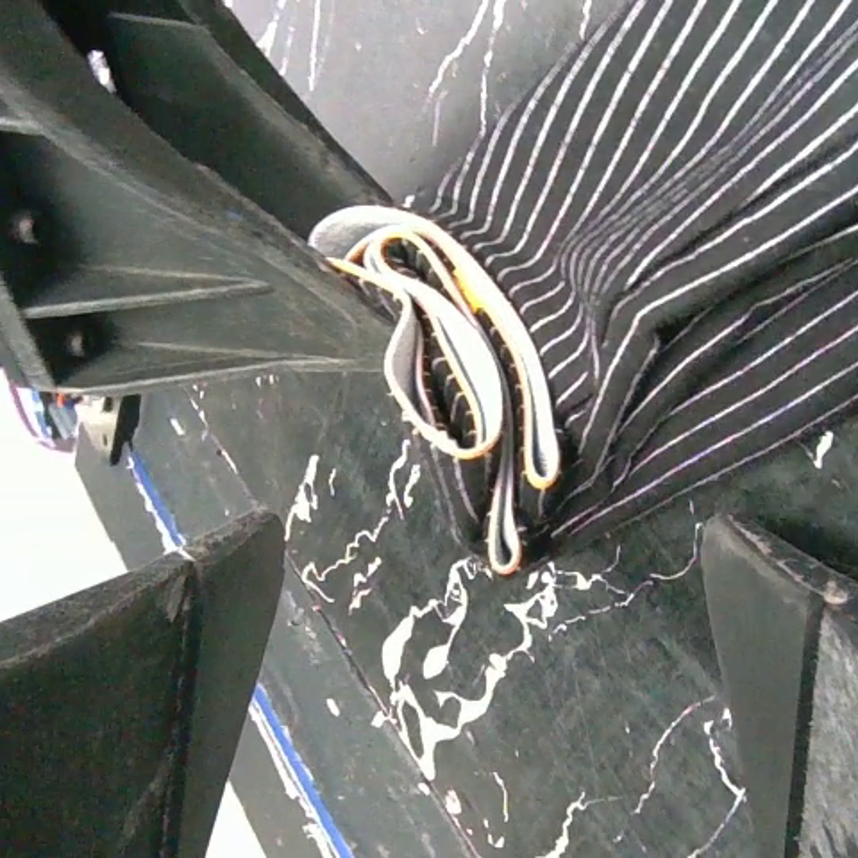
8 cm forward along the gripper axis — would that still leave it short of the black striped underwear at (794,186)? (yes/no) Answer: No
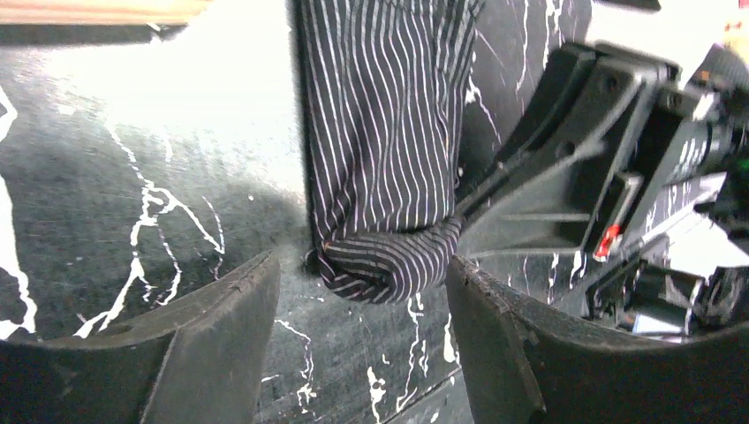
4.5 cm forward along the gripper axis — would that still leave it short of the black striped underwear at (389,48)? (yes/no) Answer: Yes
